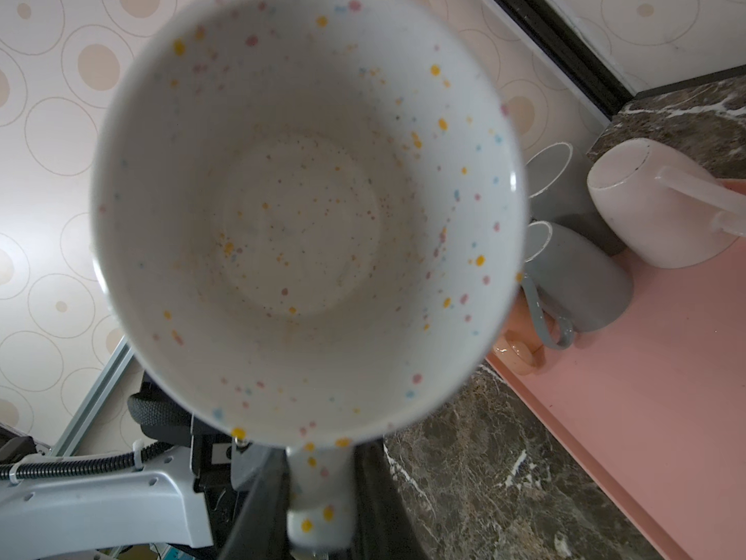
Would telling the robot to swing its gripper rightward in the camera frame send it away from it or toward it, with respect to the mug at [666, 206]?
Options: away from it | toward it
toward it

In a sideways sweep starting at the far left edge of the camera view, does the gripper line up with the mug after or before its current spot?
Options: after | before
after

